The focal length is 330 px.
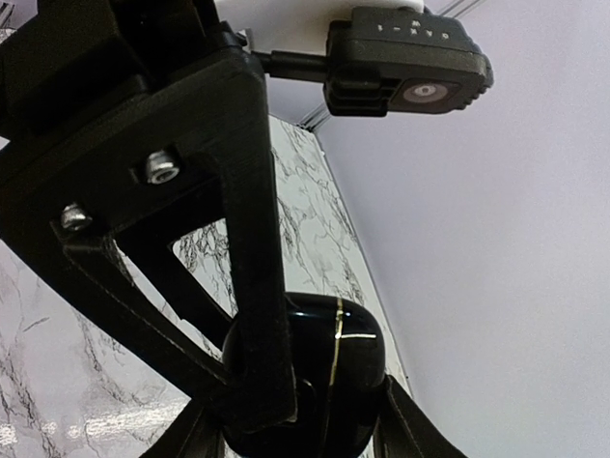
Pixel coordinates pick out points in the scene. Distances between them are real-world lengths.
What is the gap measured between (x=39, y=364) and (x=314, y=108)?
776mm

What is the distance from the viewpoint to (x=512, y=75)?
52.8 centimetres

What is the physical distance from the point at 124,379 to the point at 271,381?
26.7 centimetres

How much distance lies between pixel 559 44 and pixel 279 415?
2.493 ft

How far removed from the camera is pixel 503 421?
47.7cm

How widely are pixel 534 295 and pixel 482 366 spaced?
0.533ft

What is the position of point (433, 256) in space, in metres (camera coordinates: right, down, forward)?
(0.252, 0.054, 0.618)

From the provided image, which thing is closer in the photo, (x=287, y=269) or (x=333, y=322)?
(x=333, y=322)

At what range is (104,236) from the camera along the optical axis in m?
0.06

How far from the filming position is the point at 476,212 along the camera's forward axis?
57.1 cm

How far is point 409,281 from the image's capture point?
0.65 metres

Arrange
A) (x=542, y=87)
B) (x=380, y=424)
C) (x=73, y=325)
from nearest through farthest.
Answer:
(x=380, y=424)
(x=73, y=325)
(x=542, y=87)

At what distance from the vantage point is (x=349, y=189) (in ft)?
2.50

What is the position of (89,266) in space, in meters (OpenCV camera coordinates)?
(-0.043, 0.008, 0.057)

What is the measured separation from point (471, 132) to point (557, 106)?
0.19 metres

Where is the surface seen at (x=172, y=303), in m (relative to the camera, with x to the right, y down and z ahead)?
(-0.048, 0.027, 0.112)

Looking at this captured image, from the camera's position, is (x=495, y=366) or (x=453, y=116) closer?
(x=495, y=366)

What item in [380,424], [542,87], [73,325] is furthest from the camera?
[542,87]

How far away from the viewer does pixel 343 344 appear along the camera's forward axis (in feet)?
0.27

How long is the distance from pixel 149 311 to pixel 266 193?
35 millimetres

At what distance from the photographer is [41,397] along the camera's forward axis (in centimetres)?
19.0

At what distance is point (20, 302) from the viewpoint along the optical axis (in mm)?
213

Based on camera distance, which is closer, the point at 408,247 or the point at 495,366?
the point at 495,366
